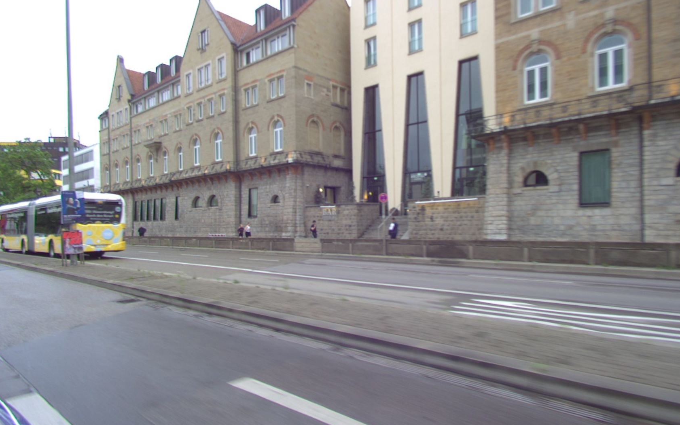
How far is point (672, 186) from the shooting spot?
49.2 ft

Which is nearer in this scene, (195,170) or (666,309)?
(666,309)

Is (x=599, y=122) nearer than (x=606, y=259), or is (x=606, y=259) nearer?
(x=606, y=259)

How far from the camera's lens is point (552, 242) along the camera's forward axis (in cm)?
1791

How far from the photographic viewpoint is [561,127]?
705 inches

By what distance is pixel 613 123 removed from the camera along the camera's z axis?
1660 centimetres

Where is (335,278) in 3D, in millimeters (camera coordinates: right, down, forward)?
(-143, 1985, 12387)

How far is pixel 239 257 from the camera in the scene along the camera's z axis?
22687 mm

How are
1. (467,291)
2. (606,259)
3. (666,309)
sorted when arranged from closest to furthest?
(666,309)
(467,291)
(606,259)

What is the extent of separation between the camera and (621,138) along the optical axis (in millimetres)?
16604

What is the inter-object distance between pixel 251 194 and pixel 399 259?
17940 mm

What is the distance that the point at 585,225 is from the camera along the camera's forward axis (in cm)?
1723

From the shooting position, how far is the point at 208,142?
35763mm

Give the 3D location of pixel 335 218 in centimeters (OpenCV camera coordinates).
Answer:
(-34, 40, 2732)

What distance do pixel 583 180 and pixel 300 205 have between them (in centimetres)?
1761

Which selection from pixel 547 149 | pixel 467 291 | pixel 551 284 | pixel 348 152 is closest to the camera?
pixel 467 291

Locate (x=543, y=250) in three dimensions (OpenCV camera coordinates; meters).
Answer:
(7.42, 1.36, 14.76)

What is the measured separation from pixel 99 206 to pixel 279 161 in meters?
13.6

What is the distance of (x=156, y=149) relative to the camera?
42838 mm

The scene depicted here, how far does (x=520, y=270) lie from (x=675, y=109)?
26.8 feet

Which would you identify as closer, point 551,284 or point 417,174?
point 551,284

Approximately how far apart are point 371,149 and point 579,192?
21.0 m

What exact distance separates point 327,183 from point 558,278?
20.8 m
